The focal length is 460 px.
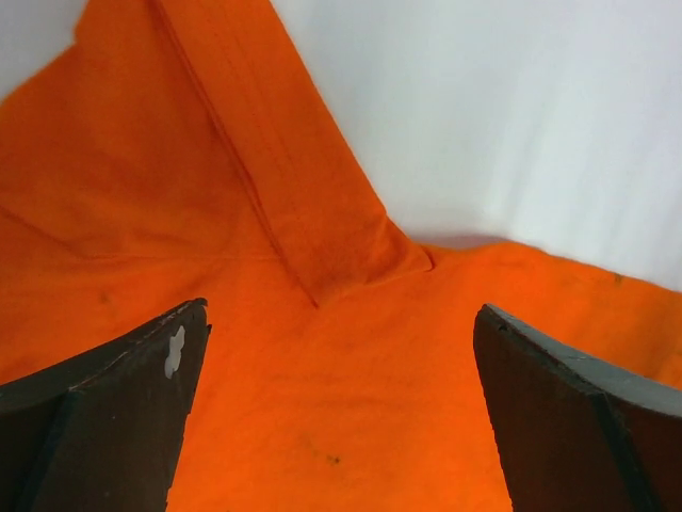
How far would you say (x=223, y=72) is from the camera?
179 mm

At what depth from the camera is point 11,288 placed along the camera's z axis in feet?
0.545

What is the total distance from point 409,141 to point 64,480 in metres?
0.198

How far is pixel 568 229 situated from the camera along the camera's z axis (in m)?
0.307

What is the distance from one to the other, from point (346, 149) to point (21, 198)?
13.1cm

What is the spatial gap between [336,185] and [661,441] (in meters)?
0.171

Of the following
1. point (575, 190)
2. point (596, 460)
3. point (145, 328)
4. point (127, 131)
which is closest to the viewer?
point (596, 460)

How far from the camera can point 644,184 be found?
0.330 metres

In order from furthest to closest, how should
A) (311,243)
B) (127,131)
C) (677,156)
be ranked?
1. (677,156)
2. (311,243)
3. (127,131)

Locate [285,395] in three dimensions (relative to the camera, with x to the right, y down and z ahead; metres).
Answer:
(-0.029, 0.072, 0.239)

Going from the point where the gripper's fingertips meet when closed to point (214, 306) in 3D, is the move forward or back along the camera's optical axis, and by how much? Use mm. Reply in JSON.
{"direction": "forward", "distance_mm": 57}

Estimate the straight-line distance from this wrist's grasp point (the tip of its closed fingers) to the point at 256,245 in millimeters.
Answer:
72

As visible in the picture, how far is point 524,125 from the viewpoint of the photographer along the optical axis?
0.261 metres

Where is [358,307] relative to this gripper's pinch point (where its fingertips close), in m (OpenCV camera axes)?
(0.011, 0.008, 0.095)

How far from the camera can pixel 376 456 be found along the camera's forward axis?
0.284 meters

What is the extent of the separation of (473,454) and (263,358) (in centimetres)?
19.3

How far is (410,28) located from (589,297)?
23.9 centimetres

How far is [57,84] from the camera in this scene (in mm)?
155

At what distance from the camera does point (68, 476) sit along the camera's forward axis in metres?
0.075

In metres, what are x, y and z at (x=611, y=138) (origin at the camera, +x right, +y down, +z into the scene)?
(0.176, -0.077, 0.299)

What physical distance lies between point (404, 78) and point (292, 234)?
91mm

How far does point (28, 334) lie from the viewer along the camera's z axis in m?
0.174

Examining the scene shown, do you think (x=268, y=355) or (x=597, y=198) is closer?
(x=268, y=355)

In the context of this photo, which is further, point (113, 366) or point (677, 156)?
point (677, 156)

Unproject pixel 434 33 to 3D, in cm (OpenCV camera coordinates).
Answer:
(4.4, -10.6, 21.9)

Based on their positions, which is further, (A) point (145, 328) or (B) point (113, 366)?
(A) point (145, 328)

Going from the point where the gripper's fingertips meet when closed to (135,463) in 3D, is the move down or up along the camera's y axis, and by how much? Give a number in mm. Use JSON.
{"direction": "down", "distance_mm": 26}
